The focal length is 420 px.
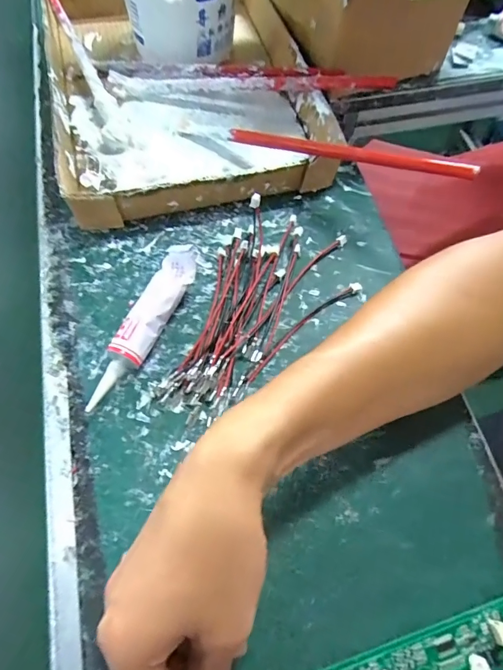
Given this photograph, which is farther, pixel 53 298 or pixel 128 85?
pixel 128 85

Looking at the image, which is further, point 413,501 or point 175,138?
point 175,138

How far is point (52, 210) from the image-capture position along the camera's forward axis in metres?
0.361

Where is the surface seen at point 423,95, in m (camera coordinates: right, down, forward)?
(0.184, -0.257, 0.447)

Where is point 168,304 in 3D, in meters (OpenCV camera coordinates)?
(-0.059, -0.021, 0.295)

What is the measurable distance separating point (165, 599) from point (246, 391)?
144 millimetres

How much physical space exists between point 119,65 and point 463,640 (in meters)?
0.553

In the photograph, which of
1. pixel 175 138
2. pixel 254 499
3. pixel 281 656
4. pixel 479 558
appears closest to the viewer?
pixel 254 499

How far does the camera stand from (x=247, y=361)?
30.0 cm

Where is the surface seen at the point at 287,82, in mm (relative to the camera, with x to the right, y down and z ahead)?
(33, -235, 390)

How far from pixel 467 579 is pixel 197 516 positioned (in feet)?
0.607

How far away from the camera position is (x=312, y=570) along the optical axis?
0.250 meters

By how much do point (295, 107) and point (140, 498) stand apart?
38.4 cm

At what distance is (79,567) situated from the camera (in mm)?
247

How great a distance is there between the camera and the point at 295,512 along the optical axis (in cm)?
26.0

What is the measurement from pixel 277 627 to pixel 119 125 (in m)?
0.409

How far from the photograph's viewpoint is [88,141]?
15.42 inches

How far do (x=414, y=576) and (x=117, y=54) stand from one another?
1.846 ft

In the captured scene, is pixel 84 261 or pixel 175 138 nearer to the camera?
pixel 84 261

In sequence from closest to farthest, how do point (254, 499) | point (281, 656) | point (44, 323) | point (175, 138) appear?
1. point (254, 499)
2. point (281, 656)
3. point (44, 323)
4. point (175, 138)

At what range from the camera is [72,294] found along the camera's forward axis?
0.323 m

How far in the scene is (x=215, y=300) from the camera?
12.69 inches

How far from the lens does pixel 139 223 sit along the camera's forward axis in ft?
1.162
